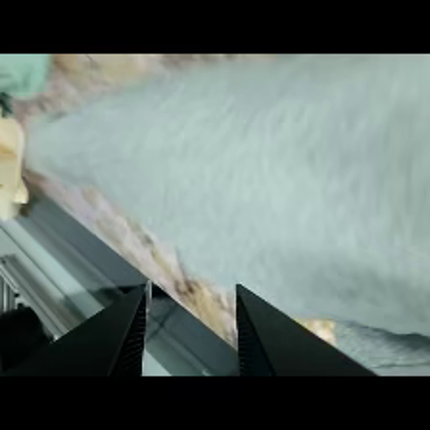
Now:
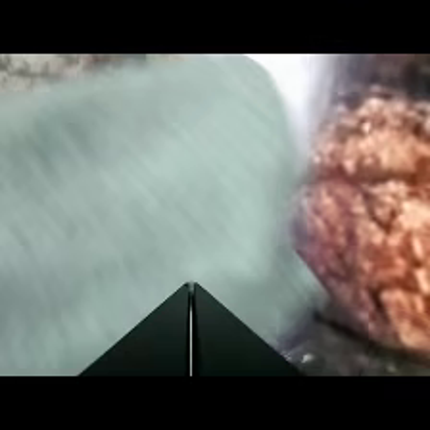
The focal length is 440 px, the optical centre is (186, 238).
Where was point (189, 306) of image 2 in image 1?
on the gripper
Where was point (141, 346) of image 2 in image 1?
on the gripper
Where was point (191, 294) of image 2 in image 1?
on the gripper
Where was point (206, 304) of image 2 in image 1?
on the gripper
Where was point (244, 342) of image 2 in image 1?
on the gripper
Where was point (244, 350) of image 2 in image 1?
on the gripper
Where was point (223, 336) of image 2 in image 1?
on the gripper
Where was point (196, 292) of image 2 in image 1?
on the gripper
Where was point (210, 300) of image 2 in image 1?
on the gripper
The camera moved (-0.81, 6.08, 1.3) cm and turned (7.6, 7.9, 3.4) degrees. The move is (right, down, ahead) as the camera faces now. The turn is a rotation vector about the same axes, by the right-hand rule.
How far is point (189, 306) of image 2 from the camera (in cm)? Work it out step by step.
Same point in image 1: it moves with the camera, so can't triangulate
Depth ≈ 17.5 cm
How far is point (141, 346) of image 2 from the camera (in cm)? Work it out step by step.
Same point in image 1: it moves with the camera, so can't triangulate
Depth ≈ 14.0 cm
